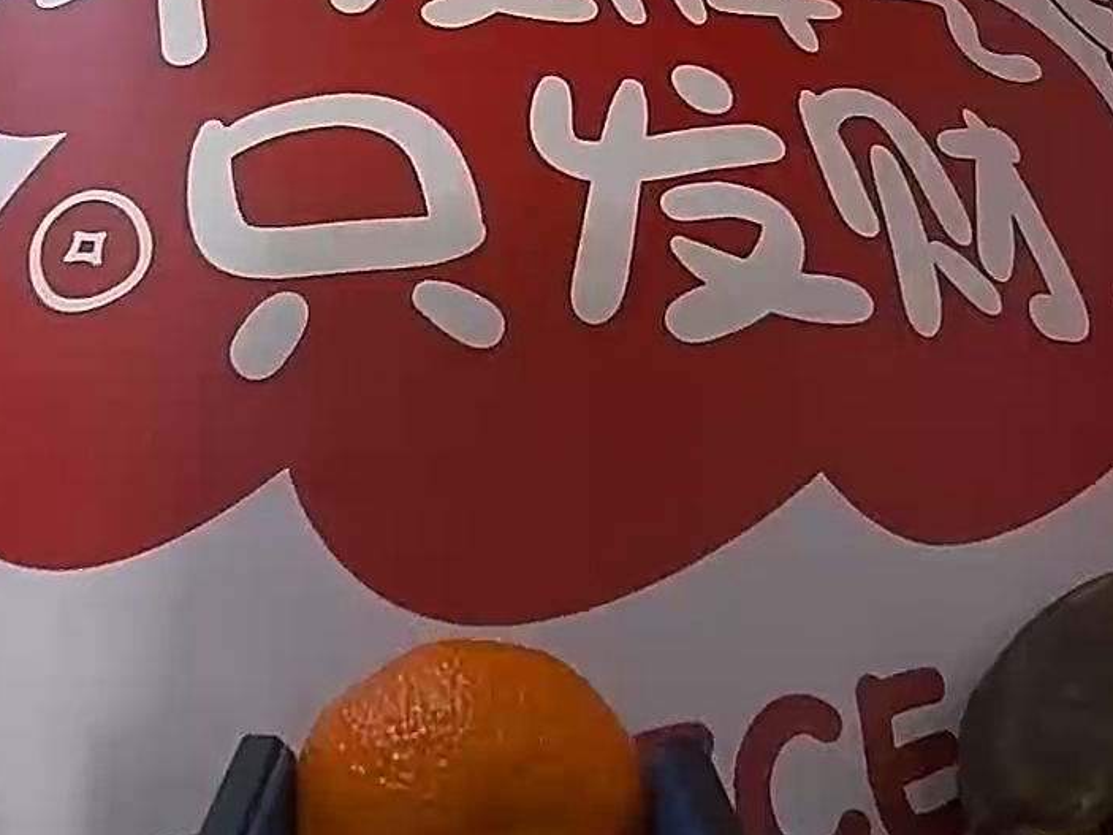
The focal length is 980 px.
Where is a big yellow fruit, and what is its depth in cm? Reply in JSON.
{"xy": [466, 793], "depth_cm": 10.4}
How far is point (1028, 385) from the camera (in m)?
0.187
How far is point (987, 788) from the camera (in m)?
0.130
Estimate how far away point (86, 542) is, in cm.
15.2
